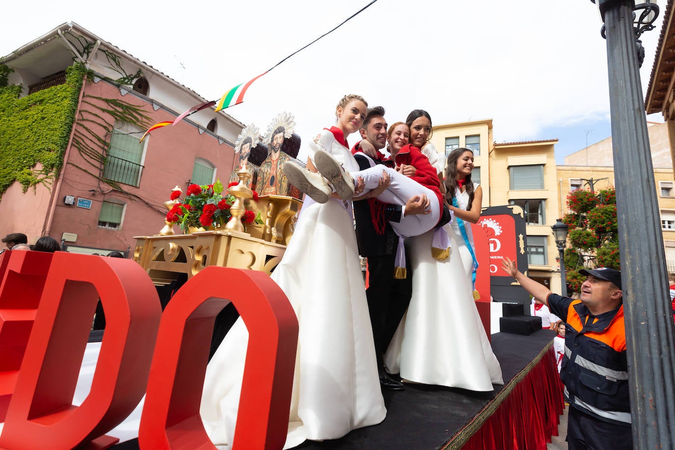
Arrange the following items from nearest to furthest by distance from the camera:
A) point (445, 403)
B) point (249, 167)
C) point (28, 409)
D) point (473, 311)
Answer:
point (28, 409) < point (445, 403) < point (473, 311) < point (249, 167)

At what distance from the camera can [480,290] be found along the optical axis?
525cm

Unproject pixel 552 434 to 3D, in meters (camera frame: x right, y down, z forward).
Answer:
(2.16, 2.09, 3.33)

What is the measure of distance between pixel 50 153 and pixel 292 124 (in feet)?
29.2

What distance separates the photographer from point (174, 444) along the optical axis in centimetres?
93

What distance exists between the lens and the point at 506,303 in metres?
6.03

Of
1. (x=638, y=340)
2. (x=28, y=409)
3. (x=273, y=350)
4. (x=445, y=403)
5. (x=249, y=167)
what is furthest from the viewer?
(x=249, y=167)

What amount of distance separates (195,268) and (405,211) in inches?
72.8

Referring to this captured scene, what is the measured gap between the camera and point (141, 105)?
34.3ft

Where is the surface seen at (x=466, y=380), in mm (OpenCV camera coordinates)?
(711, 857, 1826)

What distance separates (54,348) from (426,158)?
195cm

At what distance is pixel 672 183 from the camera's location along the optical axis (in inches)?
808

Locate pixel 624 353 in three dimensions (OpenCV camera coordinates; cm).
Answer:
(150, 68, 175)

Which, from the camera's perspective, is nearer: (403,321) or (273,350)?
(273,350)

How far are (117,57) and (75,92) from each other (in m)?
1.60

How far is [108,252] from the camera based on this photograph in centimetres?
941

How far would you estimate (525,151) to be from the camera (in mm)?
20453

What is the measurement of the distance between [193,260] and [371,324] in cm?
177

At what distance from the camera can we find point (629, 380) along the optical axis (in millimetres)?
1345

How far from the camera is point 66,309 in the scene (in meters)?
1.13

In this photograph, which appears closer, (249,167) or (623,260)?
(623,260)

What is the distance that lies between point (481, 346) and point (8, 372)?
2.30 metres

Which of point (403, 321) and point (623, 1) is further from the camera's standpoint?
point (403, 321)
